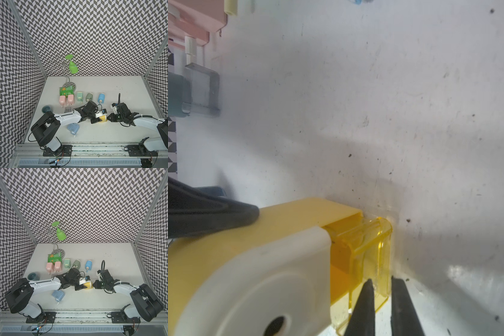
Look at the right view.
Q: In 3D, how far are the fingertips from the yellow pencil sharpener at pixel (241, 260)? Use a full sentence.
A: Distance from the claw tips to the yellow pencil sharpener at pixel (241, 260) is estimated at 2.3 in.
